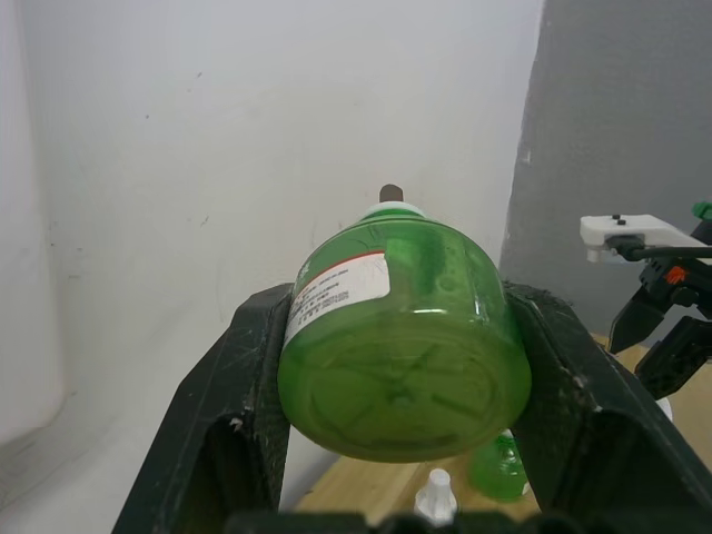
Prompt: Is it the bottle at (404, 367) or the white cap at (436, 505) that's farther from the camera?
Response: The white cap

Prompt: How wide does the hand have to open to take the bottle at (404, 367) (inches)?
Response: 1.8 inches

